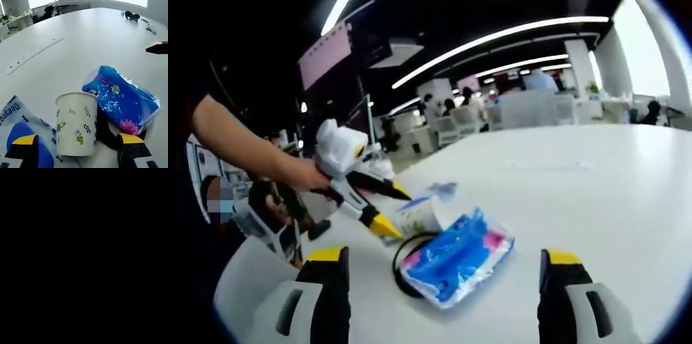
the cup near (76,123) depth estimate (inches) ... 5
the spot at pixel (1,113) vs the spot at pixel (22,55) nearer ... spot at pixel (1,113)
true distance the spot at pixel (1,113) to the cup near (76,123) (inches) ... 7
farthest of the spot at pixel (45,105) and the spot at pixel (32,121) ... spot at pixel (45,105)
